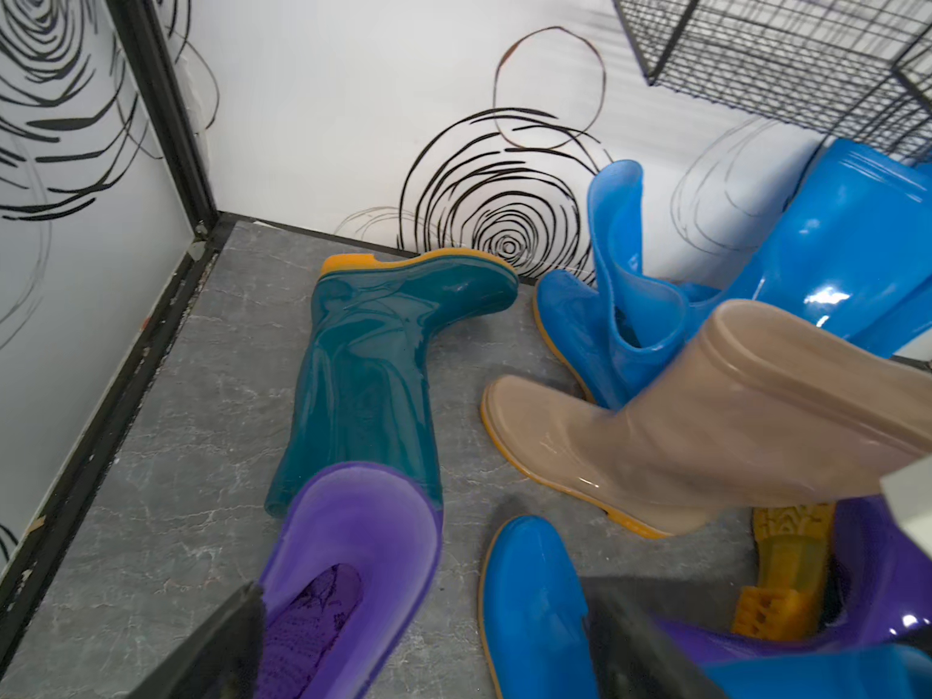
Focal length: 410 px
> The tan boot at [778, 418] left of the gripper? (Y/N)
N
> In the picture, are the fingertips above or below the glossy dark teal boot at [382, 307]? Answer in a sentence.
In the picture, the fingertips are below the glossy dark teal boot at [382, 307].
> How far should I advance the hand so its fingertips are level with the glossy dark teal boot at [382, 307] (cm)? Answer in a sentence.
Only counting the approach direction, the glossy dark teal boot at [382, 307] is forward of the fingertip plane by 35.9 cm.
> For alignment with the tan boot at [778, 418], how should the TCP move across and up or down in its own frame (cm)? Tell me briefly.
Move 20.2 cm right and 4.2 cm down.
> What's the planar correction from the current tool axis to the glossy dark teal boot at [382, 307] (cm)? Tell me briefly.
Go 5.0 cm left and 5.5 cm down.
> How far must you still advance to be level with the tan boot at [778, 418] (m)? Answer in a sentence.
The tan boot at [778, 418] lies ahead of the gripper tips, along the gripper axis, by 0.135 m.
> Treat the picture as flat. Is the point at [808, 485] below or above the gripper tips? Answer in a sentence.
In the picture, the point at [808, 485] is above the gripper tips.
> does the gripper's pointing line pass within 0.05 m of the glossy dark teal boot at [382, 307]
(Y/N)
N
